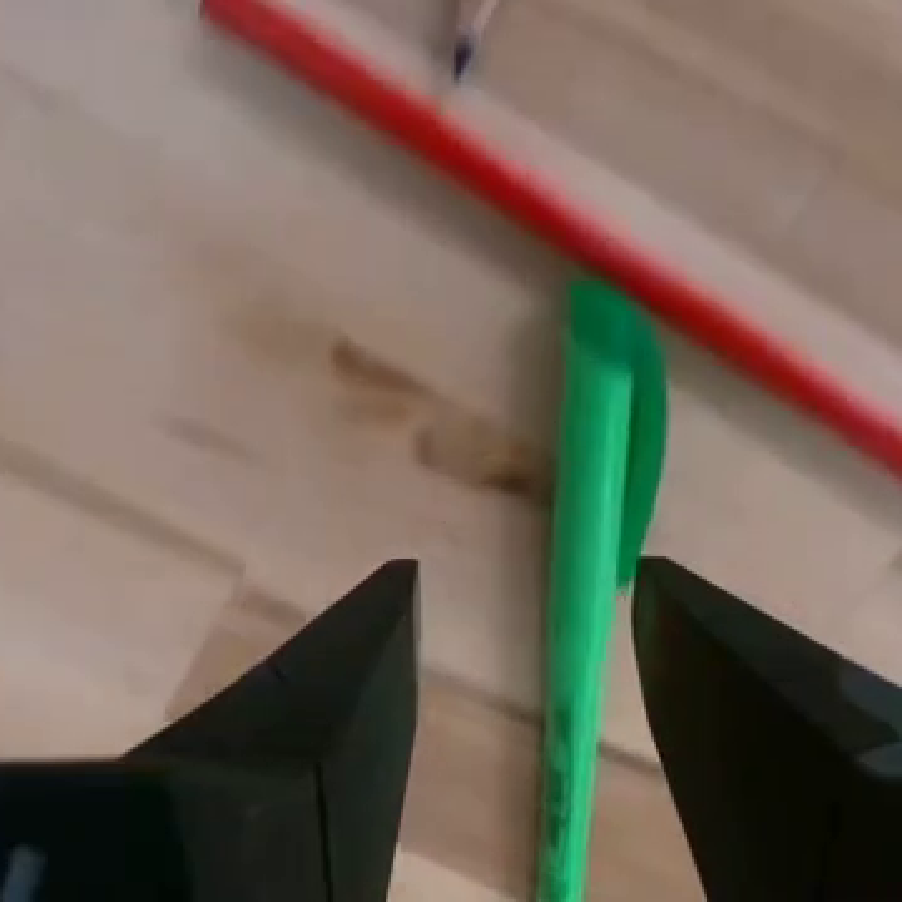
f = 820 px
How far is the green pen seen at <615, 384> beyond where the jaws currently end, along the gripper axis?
3.2 centimeters.
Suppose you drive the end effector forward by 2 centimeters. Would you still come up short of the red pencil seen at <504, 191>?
Yes.
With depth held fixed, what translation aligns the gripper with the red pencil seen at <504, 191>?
0.4 centimeters to the left, 4.9 centimeters up.
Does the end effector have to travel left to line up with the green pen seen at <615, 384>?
No.
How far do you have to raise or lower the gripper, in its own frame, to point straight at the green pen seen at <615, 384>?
1.9 centimeters up.
